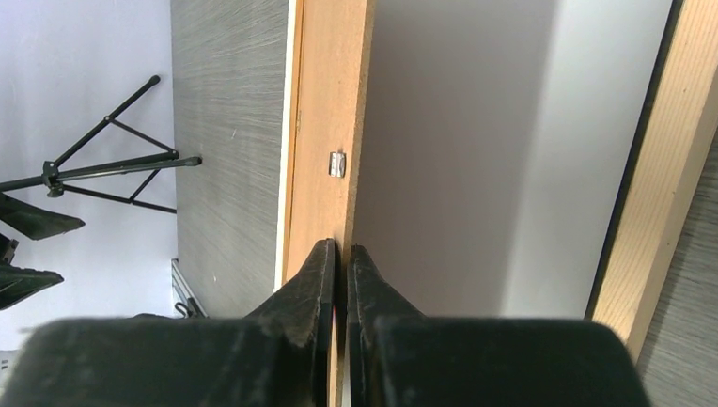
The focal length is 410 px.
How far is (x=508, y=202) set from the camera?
23.0 cm

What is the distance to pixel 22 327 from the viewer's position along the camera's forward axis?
3.049 ft

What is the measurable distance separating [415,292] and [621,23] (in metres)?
0.193

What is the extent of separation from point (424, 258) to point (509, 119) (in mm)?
109

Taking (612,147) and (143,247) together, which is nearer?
(612,147)

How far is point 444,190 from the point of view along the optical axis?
0.266 meters

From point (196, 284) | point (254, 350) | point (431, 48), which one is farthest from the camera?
point (196, 284)

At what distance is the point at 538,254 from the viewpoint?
217 mm

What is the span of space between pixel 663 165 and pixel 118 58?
1.036 meters

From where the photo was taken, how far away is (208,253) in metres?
0.776

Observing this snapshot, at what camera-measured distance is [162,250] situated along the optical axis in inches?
41.89

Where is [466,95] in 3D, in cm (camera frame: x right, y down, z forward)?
(6.5, -6.6, 24.8)

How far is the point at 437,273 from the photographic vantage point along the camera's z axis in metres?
0.277

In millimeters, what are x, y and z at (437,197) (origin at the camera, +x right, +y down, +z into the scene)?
(52, -4, 273)

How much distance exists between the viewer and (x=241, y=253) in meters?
0.610

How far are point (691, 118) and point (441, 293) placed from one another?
167 millimetres

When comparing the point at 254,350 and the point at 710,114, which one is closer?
the point at 254,350

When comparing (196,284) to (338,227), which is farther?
(196,284)

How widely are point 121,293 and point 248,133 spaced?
0.741m

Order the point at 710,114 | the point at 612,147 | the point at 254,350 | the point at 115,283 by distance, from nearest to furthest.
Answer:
the point at 254,350 → the point at 710,114 → the point at 612,147 → the point at 115,283

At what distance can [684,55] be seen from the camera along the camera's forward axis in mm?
157

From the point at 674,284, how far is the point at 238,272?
57.0 cm

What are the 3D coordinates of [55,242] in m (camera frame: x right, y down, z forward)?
(-0.707, 0.092, 0.924)
